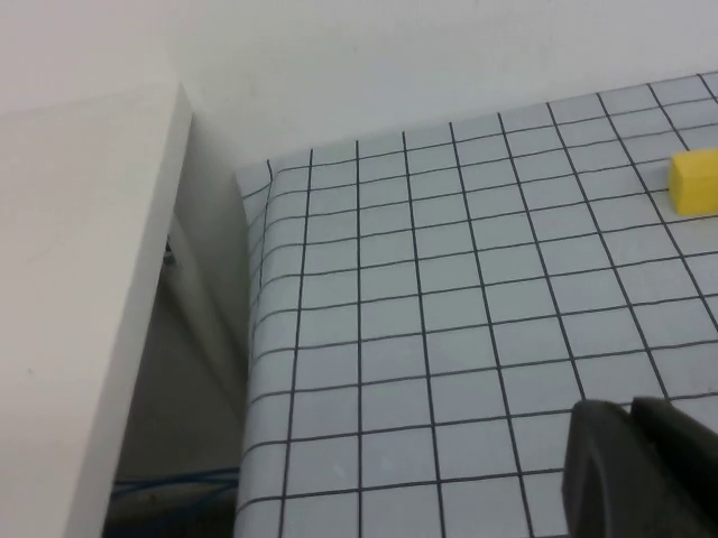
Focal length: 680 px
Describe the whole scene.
A white surface marked with a grid of dark lines fills most of the view, with a yellow block near the right edge. A plain white panel stands on the left, with a gap beside it where some blue cables show. A dark, blurry object, probably part of the gripper, is at the lower right.
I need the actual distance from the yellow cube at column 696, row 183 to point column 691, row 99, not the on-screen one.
7.3 in
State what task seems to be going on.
The gripper may be about to pick up the yellow block, though it isn't holding it yet.
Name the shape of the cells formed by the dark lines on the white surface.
Roughly square
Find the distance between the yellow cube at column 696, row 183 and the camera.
21.1 in
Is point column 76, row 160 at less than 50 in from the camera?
Yes
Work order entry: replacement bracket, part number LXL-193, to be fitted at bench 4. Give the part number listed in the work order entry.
The part number is LXL-193.
